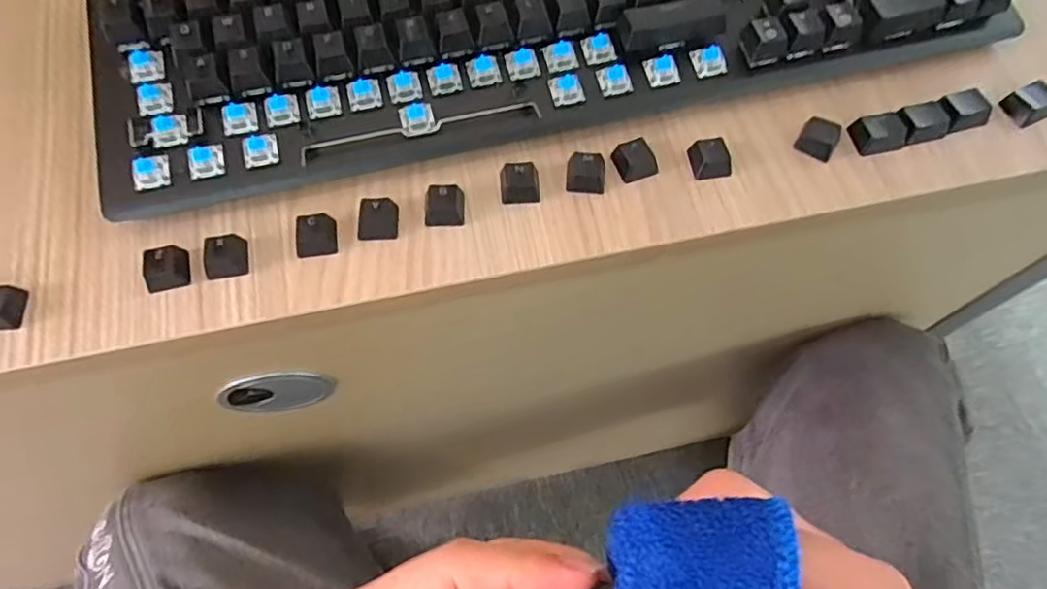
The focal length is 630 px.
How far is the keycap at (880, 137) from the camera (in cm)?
30.3
